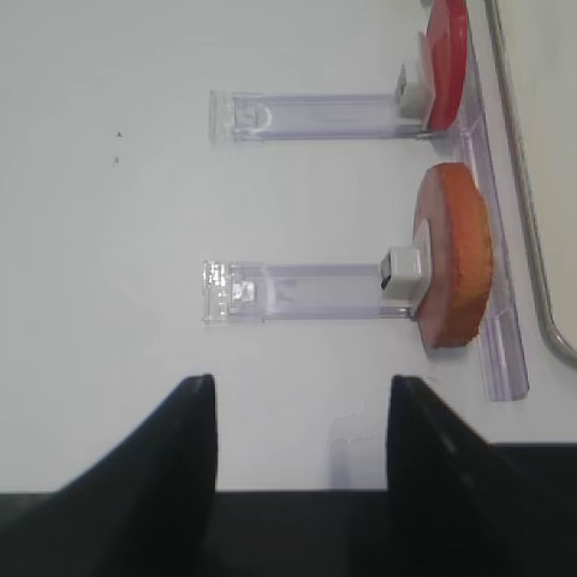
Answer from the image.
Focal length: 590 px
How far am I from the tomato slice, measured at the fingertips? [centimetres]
About 28.8 cm from the tomato slice.
